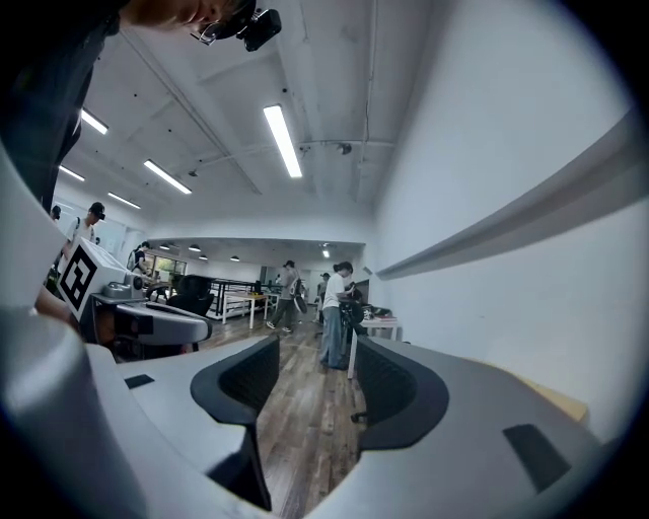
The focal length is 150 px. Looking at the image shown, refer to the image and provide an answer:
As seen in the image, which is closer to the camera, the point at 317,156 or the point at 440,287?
the point at 440,287

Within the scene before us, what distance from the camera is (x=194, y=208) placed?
11.301 feet

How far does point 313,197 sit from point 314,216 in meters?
0.489

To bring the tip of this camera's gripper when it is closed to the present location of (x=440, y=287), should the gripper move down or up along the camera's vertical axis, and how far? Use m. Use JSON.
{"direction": "down", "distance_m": 0.181}

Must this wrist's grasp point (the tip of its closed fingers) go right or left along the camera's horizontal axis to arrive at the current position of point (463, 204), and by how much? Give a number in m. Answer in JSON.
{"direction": "right", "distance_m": 0.811}

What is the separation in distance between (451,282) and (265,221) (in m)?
3.330

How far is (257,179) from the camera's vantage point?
9.685 ft

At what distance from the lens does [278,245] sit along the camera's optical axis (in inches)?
184.27

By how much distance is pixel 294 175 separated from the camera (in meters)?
2.196

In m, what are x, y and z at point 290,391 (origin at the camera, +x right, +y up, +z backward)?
(-0.333, -1.309, -1.226)

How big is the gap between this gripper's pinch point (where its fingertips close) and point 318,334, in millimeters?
3485

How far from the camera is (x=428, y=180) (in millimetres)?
1056

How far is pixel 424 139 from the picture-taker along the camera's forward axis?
101.7 cm

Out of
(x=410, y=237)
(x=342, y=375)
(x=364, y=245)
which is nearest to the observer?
(x=410, y=237)

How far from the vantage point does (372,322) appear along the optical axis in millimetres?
1644

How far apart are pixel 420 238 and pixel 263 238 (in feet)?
9.450

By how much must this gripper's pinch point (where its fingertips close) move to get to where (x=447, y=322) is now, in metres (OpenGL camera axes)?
(0.934, -0.427, -0.824)

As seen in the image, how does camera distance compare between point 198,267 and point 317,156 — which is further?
point 198,267

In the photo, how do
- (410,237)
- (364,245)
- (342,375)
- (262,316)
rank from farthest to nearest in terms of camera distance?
(262,316) → (364,245) → (342,375) → (410,237)

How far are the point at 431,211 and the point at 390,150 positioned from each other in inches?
56.99

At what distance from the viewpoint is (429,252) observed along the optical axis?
1.204 meters

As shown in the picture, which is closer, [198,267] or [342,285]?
[342,285]

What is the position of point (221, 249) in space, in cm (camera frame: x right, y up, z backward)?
(-341.6, 30.8, -457.6)

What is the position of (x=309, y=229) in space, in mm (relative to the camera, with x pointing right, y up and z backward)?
(-298, 604, -3105)

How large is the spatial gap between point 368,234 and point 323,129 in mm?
2023

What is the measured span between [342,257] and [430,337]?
3537mm

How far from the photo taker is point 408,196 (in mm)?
1465
